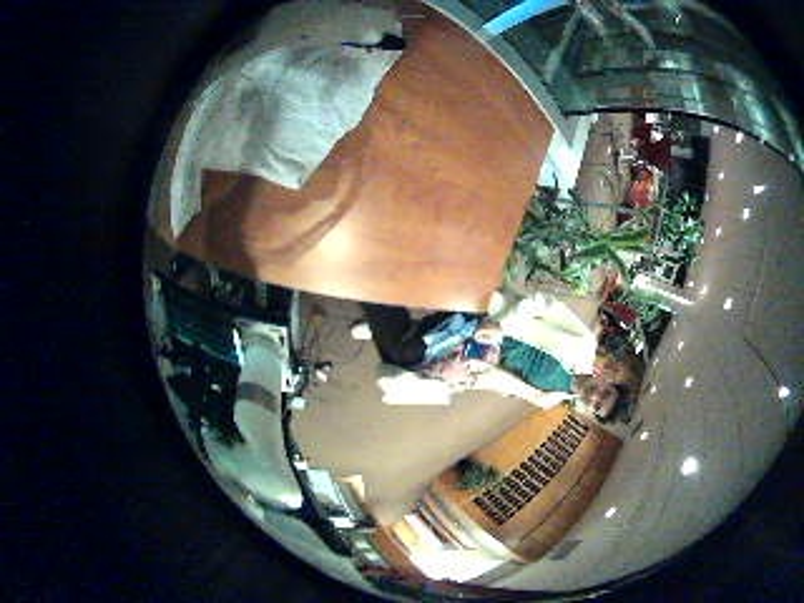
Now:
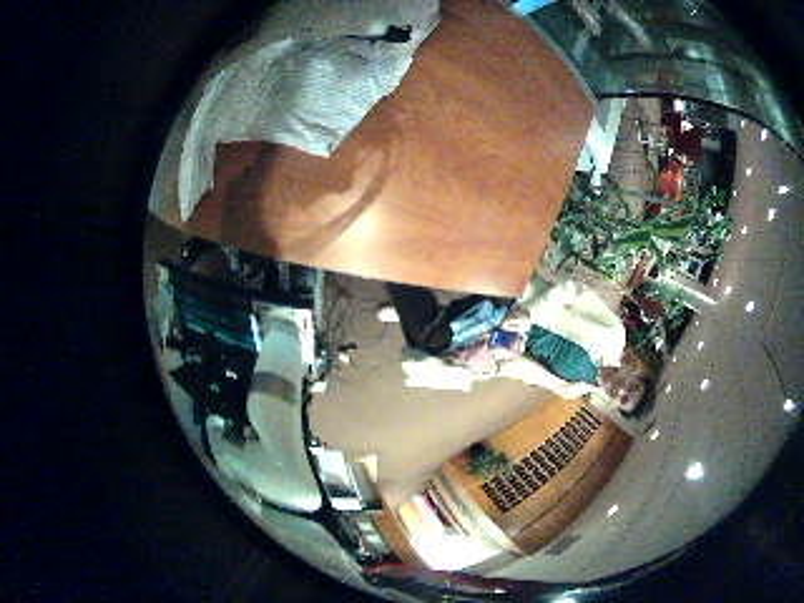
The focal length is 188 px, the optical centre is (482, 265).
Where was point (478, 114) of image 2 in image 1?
[438, 142]
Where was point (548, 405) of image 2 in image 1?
[530, 415]
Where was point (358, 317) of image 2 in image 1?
[332, 335]
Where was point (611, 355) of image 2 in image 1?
[583, 363]
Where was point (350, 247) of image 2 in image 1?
[319, 269]
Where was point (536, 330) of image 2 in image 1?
[508, 342]
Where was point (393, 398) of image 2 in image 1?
[373, 415]
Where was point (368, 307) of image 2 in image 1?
[341, 325]
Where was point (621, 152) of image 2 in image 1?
[589, 166]
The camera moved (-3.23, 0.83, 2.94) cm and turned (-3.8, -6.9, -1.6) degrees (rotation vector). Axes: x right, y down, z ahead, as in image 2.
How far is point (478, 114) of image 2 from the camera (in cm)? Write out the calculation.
Match in image 1: (438, 142)
Lens distortion: too large to triangulate
Estimated depth ≈ 26.3 cm
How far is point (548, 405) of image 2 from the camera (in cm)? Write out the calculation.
Match in image 1: (530, 415)
Lens distortion: too large to triangulate
Estimated depth ≈ 402.1 cm
